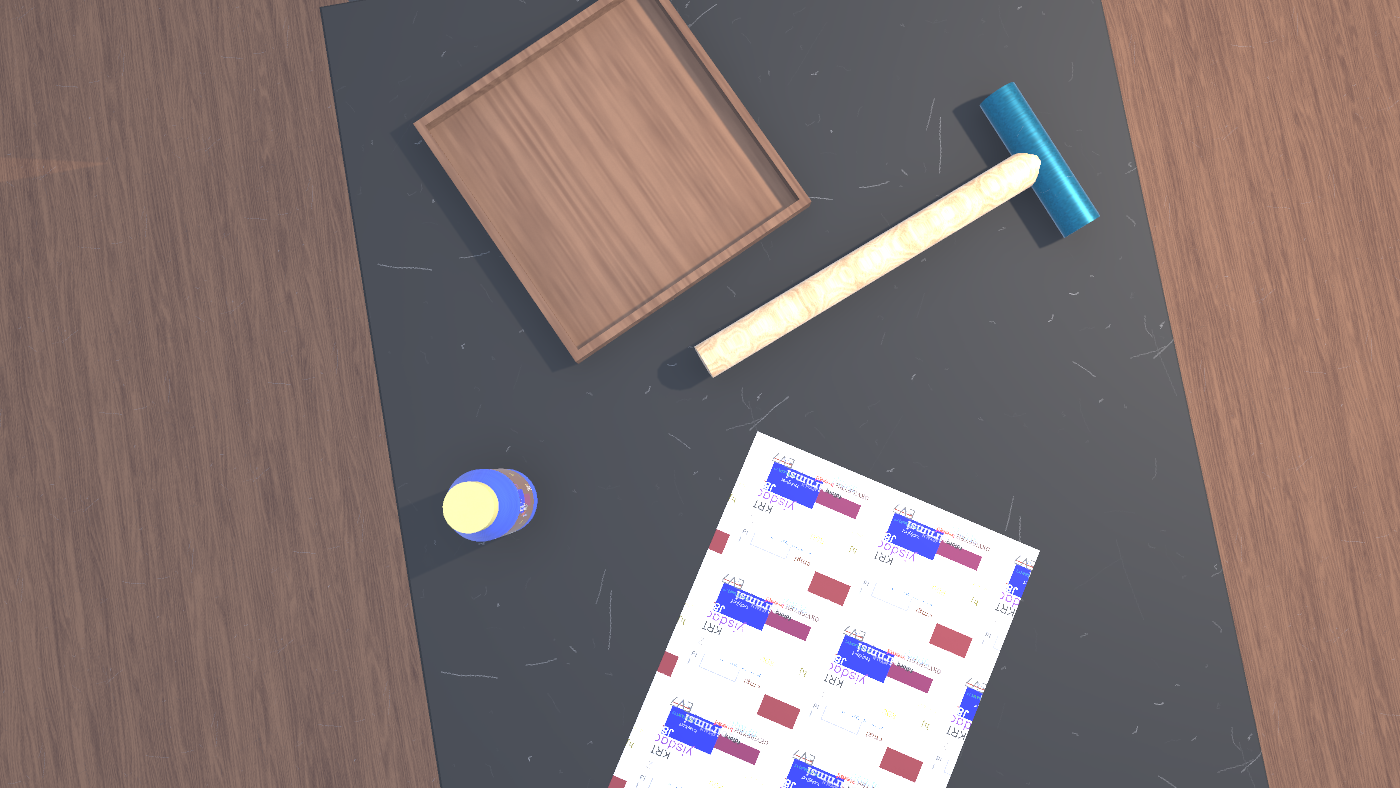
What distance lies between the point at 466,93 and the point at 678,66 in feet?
0.491

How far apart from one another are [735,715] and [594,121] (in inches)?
16.67

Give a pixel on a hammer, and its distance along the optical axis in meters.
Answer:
[921,231], 0.678 meters

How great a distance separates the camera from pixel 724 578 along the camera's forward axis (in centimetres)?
68.7

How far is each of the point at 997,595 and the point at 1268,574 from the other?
0.861m

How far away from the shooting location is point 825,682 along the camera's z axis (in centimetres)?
68.1

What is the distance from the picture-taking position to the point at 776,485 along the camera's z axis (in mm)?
691

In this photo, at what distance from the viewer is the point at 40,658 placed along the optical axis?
52.44 inches

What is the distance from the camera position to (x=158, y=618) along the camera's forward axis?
1.335 meters

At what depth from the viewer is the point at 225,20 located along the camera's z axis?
1.394 meters

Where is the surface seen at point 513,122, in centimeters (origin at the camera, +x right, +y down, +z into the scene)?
(-13.2, -19.2, 70.7)

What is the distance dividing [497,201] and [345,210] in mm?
764

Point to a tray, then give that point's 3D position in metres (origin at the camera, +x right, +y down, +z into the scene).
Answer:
[612,167], at (-0.062, -0.159, 0.705)

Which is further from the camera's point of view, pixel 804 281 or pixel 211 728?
pixel 211 728

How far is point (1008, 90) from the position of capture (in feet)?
2.243

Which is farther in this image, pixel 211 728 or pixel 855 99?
pixel 211 728

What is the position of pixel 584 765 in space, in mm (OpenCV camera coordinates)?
(-78, 252, 678)

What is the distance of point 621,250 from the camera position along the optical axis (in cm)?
70.0
